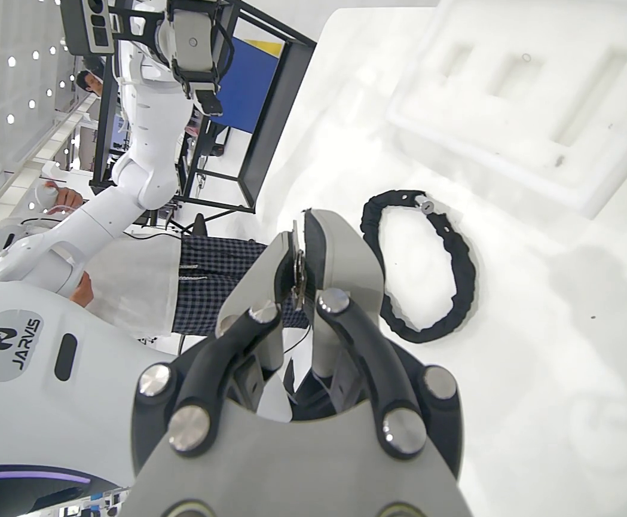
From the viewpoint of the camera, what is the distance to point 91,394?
0.37 meters

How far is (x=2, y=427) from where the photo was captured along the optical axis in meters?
0.27

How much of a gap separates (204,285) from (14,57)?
6.28 metres

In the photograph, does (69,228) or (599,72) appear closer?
(599,72)

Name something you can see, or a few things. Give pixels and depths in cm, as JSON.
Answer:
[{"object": "key", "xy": [296, 262], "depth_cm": 11.9}]

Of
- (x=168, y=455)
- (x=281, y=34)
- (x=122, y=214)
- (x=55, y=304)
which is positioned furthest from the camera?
(x=281, y=34)

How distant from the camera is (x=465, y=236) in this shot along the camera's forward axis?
372 mm

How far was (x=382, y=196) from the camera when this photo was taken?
467mm

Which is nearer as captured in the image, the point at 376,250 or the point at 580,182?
the point at 580,182

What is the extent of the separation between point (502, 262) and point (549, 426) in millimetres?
173

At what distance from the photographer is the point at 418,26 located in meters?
0.43

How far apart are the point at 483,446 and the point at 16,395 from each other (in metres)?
0.53

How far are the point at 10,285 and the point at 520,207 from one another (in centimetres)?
68.3

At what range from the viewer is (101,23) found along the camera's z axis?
0.793 feet

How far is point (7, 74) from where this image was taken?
12.432 feet

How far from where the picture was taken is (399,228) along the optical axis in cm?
45.9

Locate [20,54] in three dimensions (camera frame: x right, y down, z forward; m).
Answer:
(-4.794, -3.298, 3.862)

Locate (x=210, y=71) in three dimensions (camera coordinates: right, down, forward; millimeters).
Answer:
(-120, -213, 301)
